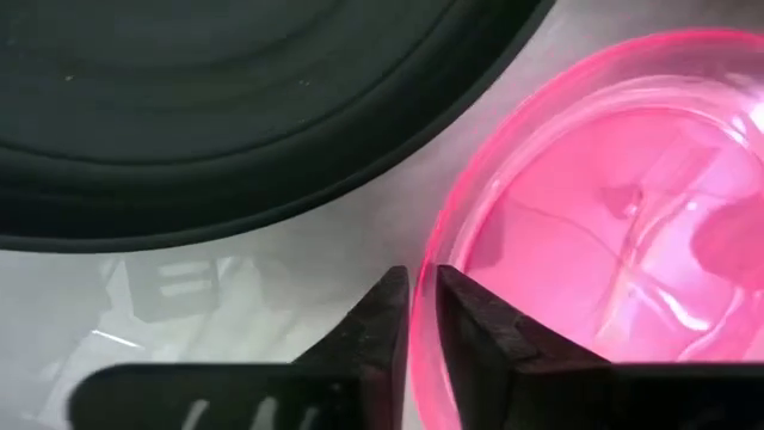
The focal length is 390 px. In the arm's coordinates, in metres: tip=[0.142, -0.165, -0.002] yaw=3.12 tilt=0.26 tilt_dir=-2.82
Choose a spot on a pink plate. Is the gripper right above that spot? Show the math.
Pink plate: at (609, 227)
Going straight down, the gripper lands at: (418, 283)
Error right in the image ≈ 0.064 m
Error up in the image ≈ 0.012 m
Image right, in the arm's axes = (cos(yaw), sin(yaw)) = (cos(3.12), sin(3.12)) = (-1.000, 0.022)
Image up, in the arm's axes = (-sin(yaw), cos(yaw)) = (-0.022, -1.000)
Move = error right × image right + error up × image up = 0.064 × (-1.000, 0.022) + 0.012 × (-0.022, -1.000) = (-0.064, -0.011) m
Target = tip + move = (0.142, -0.165) + (-0.064, -0.011) = (0.078, -0.176) m
Length of the move = √((-0.064)² + (-0.011)²) = 0.065 m
Lined up (within 0.02 m)? 0.065 ≥ 0.02, so no
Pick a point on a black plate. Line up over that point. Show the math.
Black plate: at (227, 83)
Going straight down, the gripper lands at: (418, 283)
Error right in the image ≈ -0.047 m
Error up in the image ≈ 0.055 m
Image right, in the arm's axes = (cos(yaw), sin(yaw)) = (cos(3.12), sin(3.12)) = (-1.000, 0.022)
Image up, in the arm's axes = (-sin(yaw), cos(yaw)) = (-0.022, -1.000)
Move = error right × image right + error up × image up = -0.047 × (-1.000, 0.022) + 0.055 × (-0.022, -1.000) = (0.046, -0.056) m
Target = tip + move = (0.142, -0.165) + (0.046, -0.056) = (0.188, -0.221) m
Length of the move = √(0.046² + (-0.056)²) = 0.072 m
Lined up before moving (within 0.02 m)? 0.072 ≥ 0.02, so no
